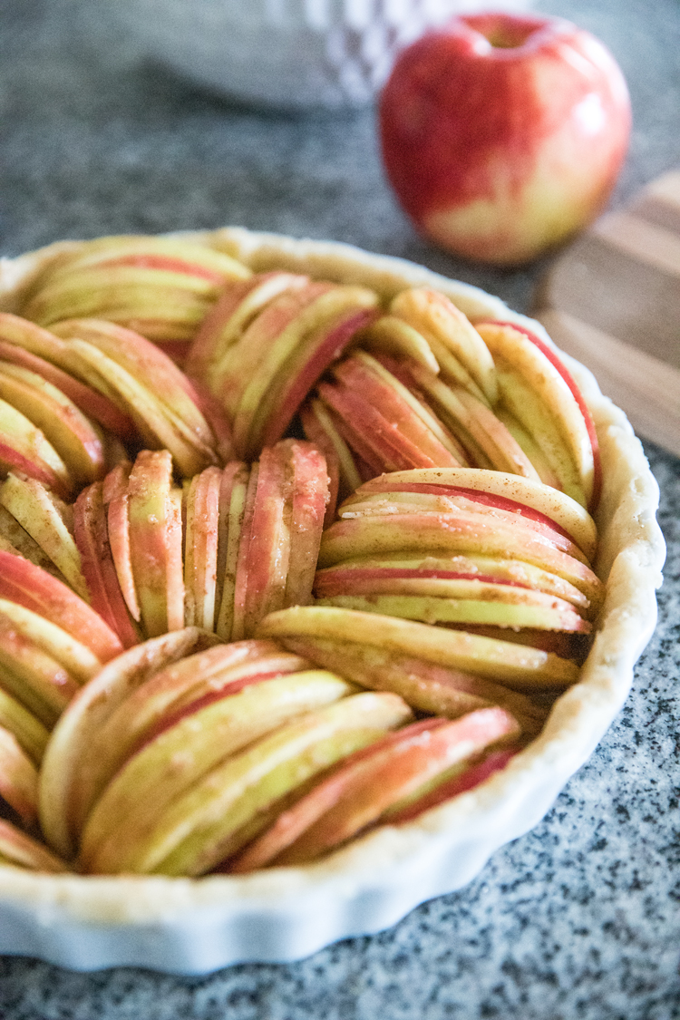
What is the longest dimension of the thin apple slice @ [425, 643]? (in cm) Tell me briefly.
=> I'd say 6.8 centimetres.
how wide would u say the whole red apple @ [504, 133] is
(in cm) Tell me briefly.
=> Something like 8.1 centimetres.
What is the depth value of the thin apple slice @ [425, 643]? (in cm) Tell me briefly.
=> Depth: 27.3 centimetres.
